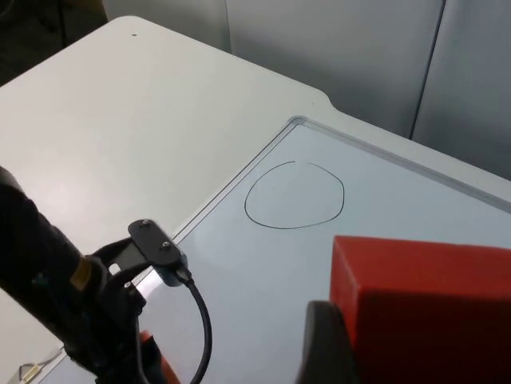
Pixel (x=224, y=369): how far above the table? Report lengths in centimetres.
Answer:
0.0
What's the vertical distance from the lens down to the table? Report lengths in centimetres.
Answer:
49.8
